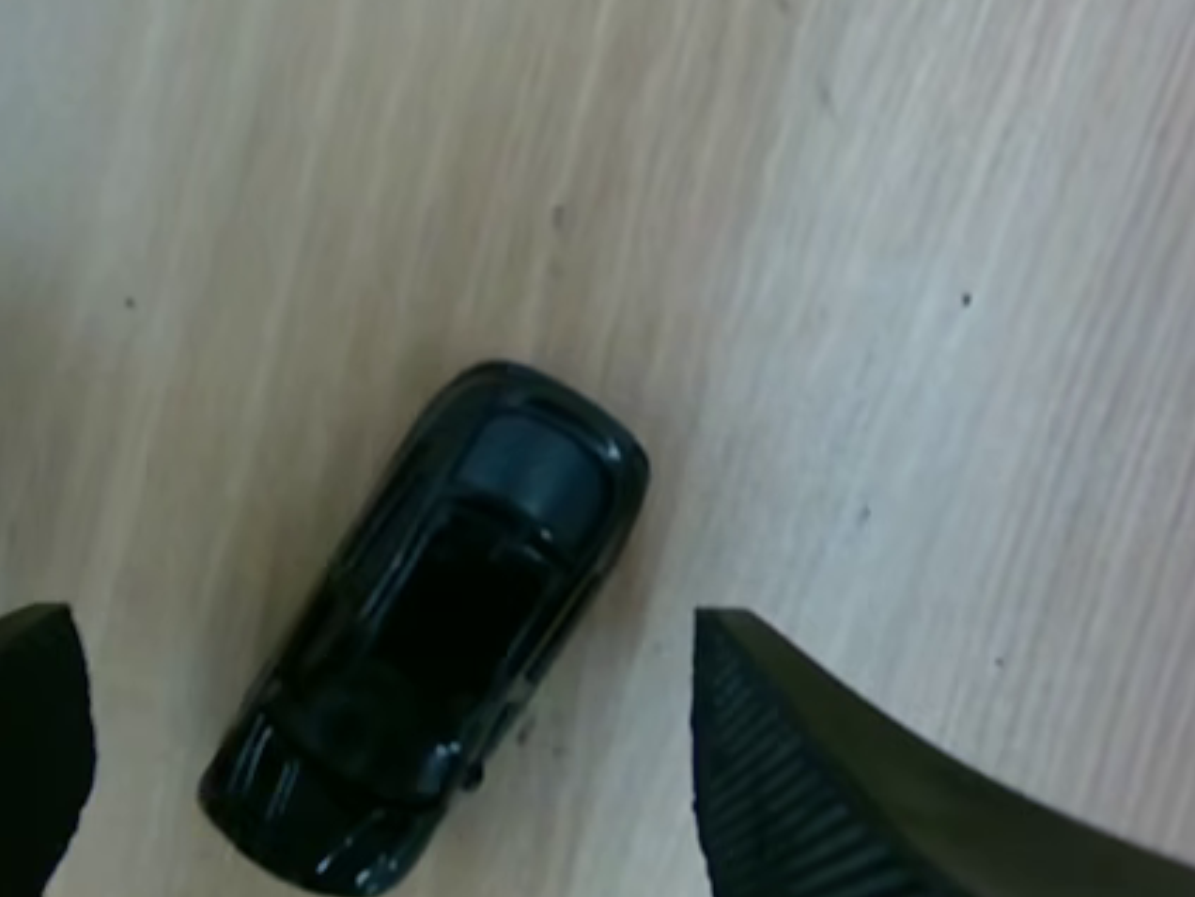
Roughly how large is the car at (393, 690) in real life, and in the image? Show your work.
Actual size ≈ 6.7 cm
Endpoints: (281, 875), (575, 393)
Size in pixels = √((575 − 281)² + (875 − 393)²) = 565 px
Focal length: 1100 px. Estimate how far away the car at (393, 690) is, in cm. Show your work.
Depth = focal length × actual size ÷ size in pixels = 1100 × 6.7 ÷ 565 = 13.0 cm
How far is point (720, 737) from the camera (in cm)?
10.7
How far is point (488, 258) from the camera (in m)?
0.14
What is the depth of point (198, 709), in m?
0.14
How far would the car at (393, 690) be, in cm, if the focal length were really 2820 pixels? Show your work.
Depth = focal length × actual size ÷ size in pixels = 2820 × 6.7 ÷ 565 = 33.4 cm
